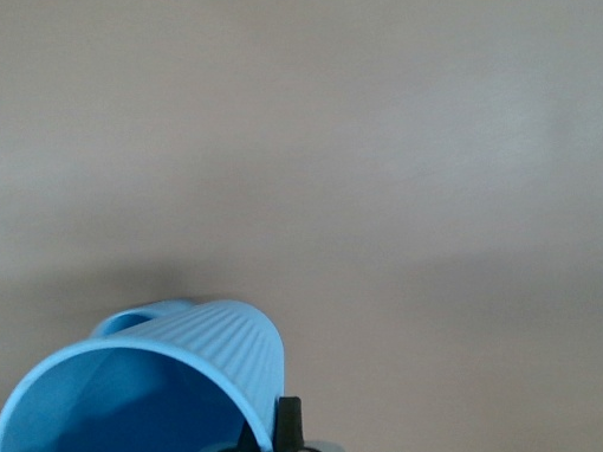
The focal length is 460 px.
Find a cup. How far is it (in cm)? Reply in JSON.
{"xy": [166, 382], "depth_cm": 20.8}
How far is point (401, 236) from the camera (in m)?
0.474
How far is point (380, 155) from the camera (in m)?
0.464
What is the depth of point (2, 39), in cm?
45.6
